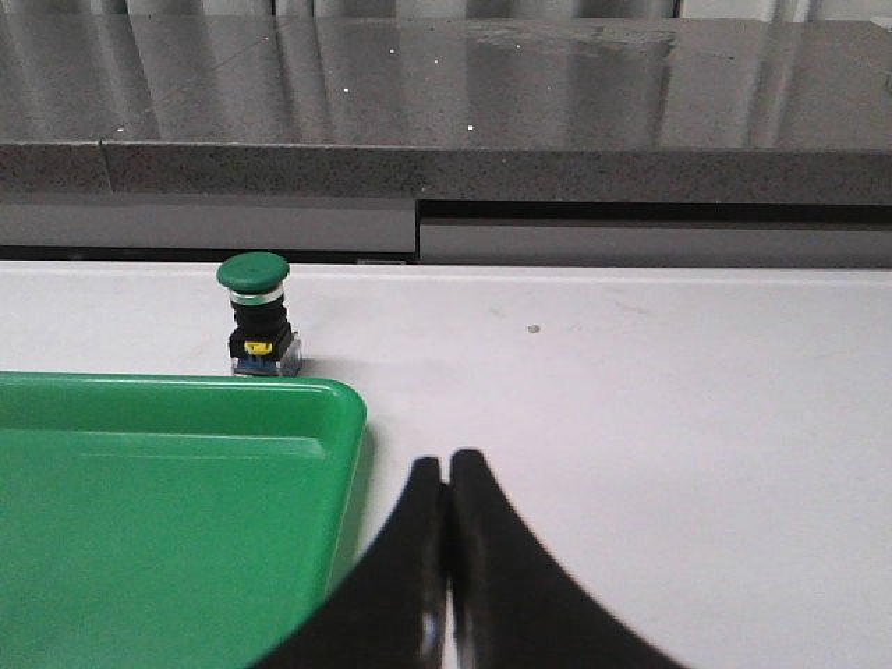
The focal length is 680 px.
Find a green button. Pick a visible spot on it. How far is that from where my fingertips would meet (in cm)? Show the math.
Where the fingertips would meet: pixel (459, 506), depth: about 11.7 cm
Green button: pixel (248, 272), depth: about 37.2 cm
Ahead = object depth - fingertip depth = 37.2 - 11.7 = 25.5 cm
Right of the fingertips: about -10.7 cm
Down from the fingertips: about -5.7 cm
Total distance = sqrt(ahead^2 + right^2 + down^2) = sqrt(25.5^2 + (-10.7)^2 + (-5.7)^2) = 28.2 cm
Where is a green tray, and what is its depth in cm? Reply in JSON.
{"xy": [172, 505], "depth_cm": 32.9}
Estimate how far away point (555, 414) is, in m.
0.389
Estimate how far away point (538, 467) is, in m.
0.353
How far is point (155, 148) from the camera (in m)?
0.495
